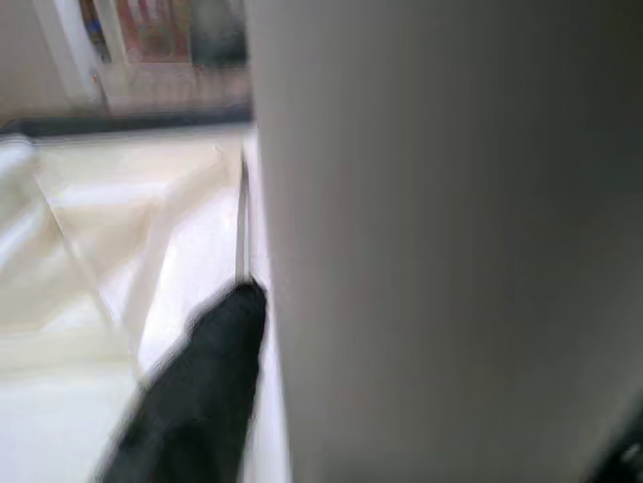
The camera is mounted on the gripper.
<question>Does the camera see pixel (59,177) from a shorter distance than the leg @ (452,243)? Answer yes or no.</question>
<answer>no</answer>
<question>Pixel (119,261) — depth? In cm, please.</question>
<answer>around 31.9 centimetres</answer>
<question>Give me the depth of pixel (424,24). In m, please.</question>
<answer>around 0.040 metres</answer>
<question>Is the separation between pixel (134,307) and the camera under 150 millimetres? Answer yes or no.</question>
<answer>no</answer>
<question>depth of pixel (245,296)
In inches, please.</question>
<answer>around 3.2 inches</answer>
